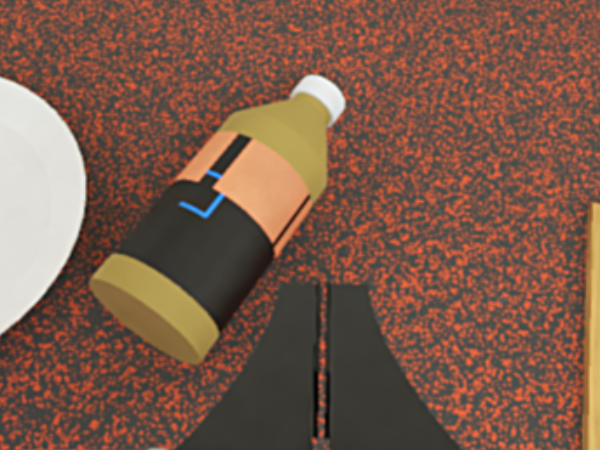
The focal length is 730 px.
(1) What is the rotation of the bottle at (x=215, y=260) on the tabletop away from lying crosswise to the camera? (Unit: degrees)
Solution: 58
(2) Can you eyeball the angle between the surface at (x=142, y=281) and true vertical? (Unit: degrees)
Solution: 86
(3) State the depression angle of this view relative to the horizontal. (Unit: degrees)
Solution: 62
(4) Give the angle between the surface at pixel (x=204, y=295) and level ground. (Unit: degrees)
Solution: 44
